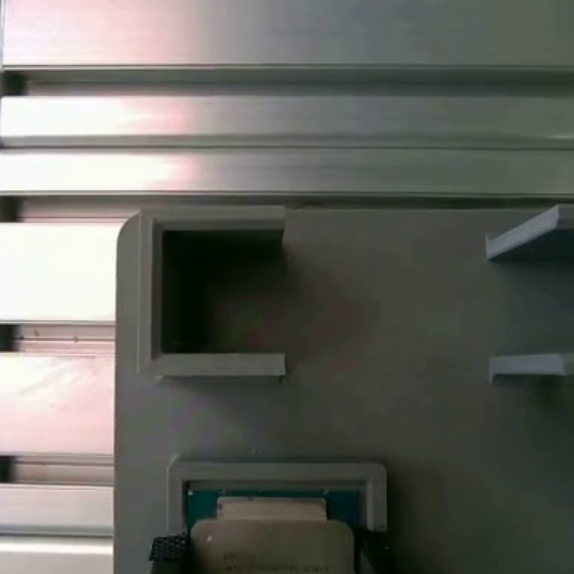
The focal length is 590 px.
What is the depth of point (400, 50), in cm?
17.9
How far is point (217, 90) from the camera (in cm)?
18.3
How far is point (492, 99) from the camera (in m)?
0.18
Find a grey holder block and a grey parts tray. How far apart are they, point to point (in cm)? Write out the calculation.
Grey holder block: pixel (189, 247), depth ≈ 15.3 cm
Grey parts tray: pixel (387, 310), depth ≈ 16.9 cm
Gap across the image ≈ 5.8 cm
Depth gap = 16.9 - 15.3 = 1.6 cm
Distance = √(gap across the image² + depth gap²) = √(5.8² + 1.6²) = 6.0 cm
